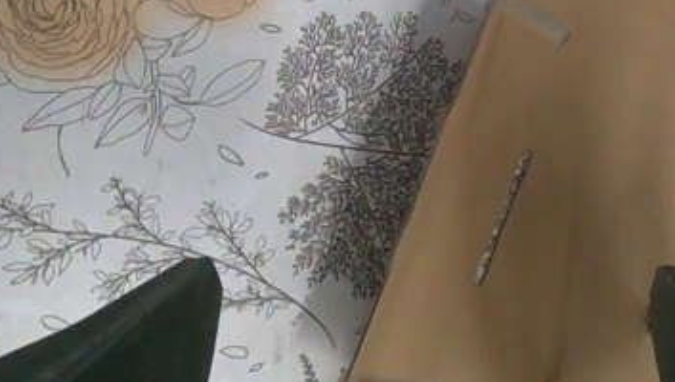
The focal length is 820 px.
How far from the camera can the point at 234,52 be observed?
0.23 m

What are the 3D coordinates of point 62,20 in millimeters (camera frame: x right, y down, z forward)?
(-66, -41, 208)

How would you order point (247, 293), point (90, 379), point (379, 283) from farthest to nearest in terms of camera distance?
point (379, 283) → point (247, 293) → point (90, 379)

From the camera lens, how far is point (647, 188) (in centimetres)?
31.9

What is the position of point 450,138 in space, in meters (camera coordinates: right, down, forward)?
(0.037, -0.017, 0.267)

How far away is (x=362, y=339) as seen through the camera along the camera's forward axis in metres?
0.27

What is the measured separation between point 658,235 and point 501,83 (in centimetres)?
11.1

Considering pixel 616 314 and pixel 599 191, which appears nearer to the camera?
pixel 599 191

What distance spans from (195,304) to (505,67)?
0.17 m

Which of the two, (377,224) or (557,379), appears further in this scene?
(557,379)

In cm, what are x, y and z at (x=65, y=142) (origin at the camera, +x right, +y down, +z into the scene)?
(-6.7, -1.2, 21.5)

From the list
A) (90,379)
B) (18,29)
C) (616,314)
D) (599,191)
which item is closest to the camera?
(90,379)

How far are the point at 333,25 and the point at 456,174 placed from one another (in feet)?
0.22

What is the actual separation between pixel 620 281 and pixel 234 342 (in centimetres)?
16.2

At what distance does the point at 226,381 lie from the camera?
251mm

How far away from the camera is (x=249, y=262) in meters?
0.25

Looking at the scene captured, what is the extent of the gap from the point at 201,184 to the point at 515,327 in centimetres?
13.3

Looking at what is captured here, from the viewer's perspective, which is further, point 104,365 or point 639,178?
point 639,178

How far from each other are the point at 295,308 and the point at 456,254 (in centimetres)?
5.9

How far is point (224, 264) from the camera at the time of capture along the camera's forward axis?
0.797ft

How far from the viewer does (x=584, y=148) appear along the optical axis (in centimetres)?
29.6

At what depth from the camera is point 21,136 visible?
210 millimetres

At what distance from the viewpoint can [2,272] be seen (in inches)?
8.48
